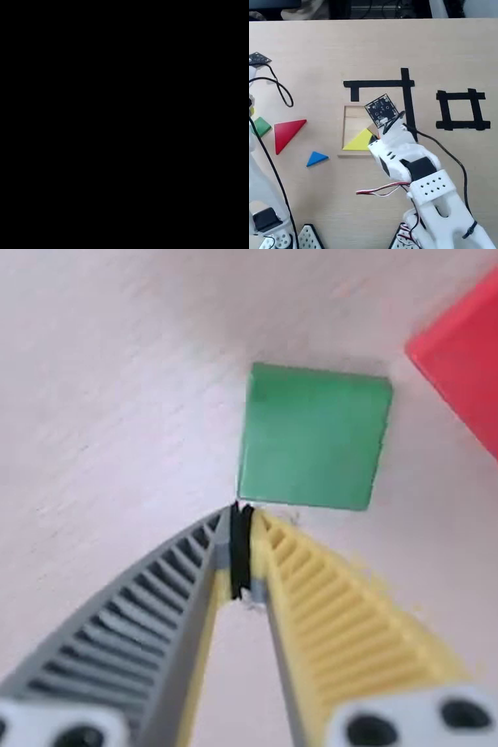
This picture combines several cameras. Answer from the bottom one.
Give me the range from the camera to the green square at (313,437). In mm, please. Its depth is about 149 mm.
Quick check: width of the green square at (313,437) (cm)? That'd be about 3.5 cm.
